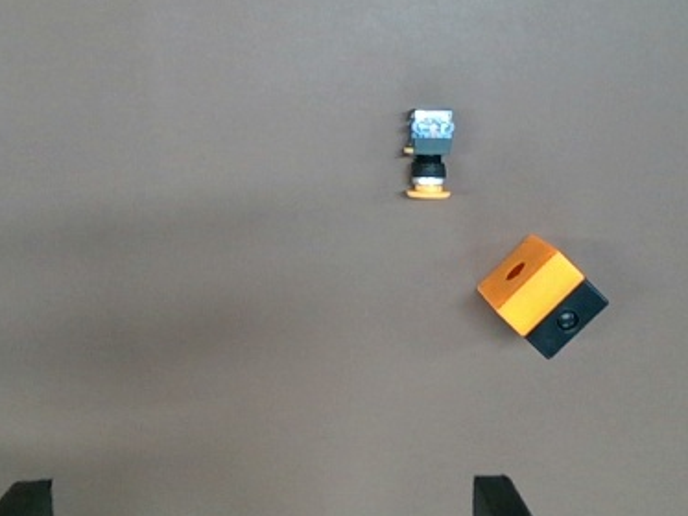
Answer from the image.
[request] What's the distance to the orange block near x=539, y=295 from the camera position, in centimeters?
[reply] 59.9
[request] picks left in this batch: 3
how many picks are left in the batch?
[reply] There are 3 picks left in the batch.
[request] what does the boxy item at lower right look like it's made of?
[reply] It looks like it's made of plastic.
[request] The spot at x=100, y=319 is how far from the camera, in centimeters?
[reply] 66.2
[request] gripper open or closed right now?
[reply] open, jaws wide apart
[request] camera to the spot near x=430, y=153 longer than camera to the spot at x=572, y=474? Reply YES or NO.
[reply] NO
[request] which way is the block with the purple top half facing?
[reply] There's no purple on the block; its upper part is orange-yellow.
